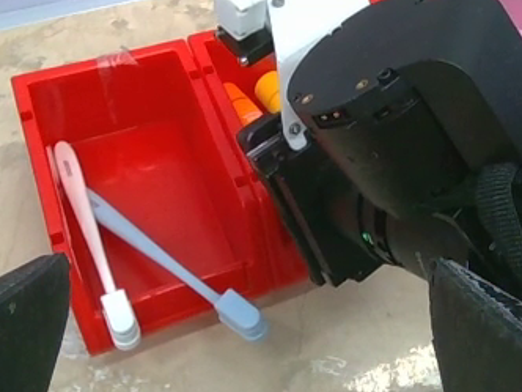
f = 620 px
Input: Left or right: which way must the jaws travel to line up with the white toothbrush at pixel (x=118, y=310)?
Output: Left.
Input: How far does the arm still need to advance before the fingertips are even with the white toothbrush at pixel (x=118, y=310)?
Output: 9 centimetres.
